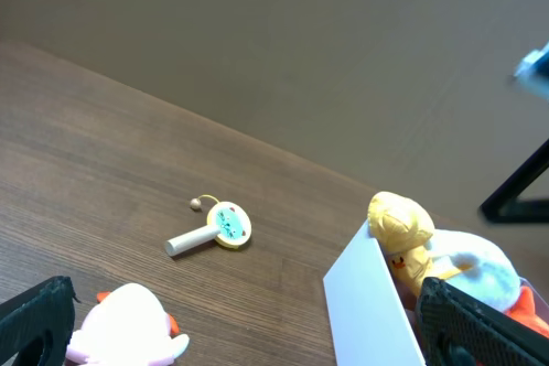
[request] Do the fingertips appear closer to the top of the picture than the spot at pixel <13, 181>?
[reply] No.
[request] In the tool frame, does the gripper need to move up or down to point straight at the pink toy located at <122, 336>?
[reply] Move the gripper down.
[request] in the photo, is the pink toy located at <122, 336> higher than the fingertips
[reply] No.
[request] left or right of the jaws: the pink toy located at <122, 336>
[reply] left
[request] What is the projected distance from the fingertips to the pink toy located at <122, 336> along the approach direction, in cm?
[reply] That'd be 7.2 cm.
